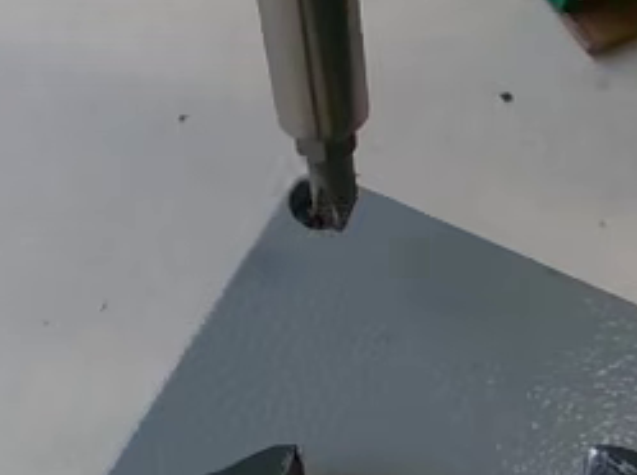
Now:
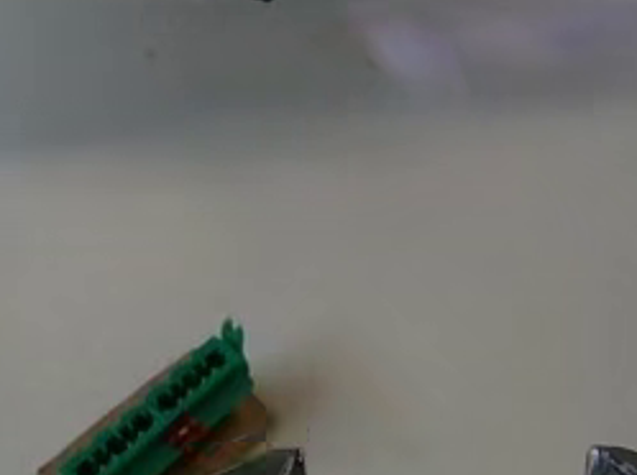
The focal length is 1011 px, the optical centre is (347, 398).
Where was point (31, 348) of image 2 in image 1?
out of view
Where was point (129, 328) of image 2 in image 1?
out of view
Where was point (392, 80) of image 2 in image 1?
out of view
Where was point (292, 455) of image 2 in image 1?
on the gripper
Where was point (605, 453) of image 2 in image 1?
on the gripper
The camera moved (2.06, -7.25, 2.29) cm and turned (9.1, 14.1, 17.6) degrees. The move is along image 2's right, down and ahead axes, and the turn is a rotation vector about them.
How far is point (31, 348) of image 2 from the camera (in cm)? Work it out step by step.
Match in image 1: out of view, so can't triangulate
Estimated depth ≈ 22.1 cm
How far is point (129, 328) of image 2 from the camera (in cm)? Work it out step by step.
Match in image 1: out of view, so can't triangulate
Estimated depth ≈ 22.7 cm
